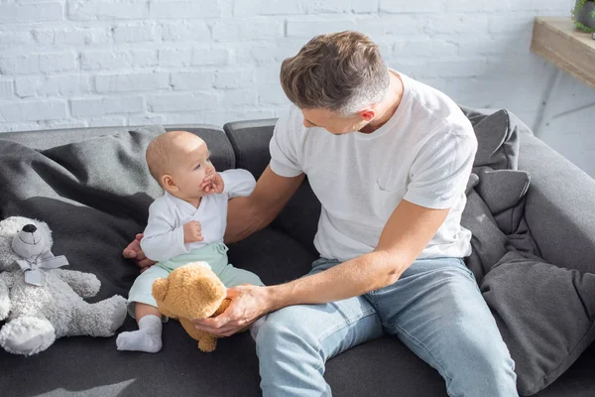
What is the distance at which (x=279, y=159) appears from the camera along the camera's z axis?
2.00 metres

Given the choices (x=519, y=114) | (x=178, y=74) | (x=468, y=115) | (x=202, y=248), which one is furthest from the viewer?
(x=519, y=114)

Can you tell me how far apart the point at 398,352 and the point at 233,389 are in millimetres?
406

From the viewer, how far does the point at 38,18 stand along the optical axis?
8.57 feet

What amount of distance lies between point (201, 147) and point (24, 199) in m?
0.52

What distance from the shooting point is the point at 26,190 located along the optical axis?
202cm

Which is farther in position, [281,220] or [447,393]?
[281,220]

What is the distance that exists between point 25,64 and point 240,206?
114 cm

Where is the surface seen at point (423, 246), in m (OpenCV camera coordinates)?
(0.30, 0.11, 1.73)

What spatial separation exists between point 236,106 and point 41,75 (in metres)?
0.75

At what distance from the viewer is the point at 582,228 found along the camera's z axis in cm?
190

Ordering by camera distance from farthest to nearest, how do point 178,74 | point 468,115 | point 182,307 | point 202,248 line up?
point 178,74 > point 468,115 > point 202,248 > point 182,307

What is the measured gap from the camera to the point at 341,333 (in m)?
1.74

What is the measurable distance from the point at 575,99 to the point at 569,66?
46 cm

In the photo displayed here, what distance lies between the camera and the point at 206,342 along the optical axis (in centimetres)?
177

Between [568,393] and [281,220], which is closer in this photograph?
[568,393]

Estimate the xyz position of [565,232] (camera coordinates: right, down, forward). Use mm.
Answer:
(704, 90, 1939)

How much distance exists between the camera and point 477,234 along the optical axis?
204cm

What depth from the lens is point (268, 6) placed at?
111 inches

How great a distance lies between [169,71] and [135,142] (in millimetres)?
710

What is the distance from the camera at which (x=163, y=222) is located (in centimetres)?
191

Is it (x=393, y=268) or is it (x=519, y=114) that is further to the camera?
(x=519, y=114)

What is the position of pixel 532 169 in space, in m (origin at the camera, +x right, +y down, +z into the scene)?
(0.69, -0.09, 2.17)
